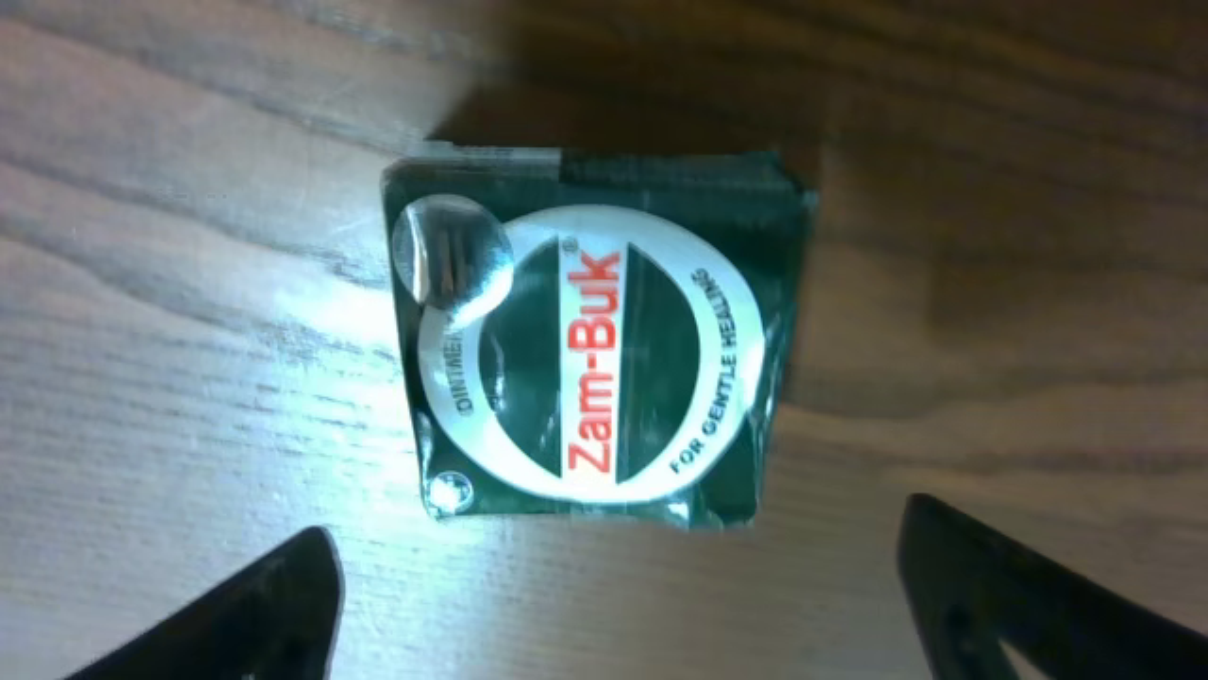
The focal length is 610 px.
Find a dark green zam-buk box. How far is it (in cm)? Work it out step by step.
Position in the image: (593, 397)
Edge pixels: (398, 330), (789, 341)
Apparent size = √((789 − 398)² + (341 − 330)²) = 391 px
Real size ≈ 6.1 cm
Depth = focal length × real size ÷ apparent size = 610 × 6.1 ÷ 391 = 9.5 cm
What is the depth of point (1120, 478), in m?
0.145
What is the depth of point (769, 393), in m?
0.100
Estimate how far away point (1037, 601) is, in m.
0.065
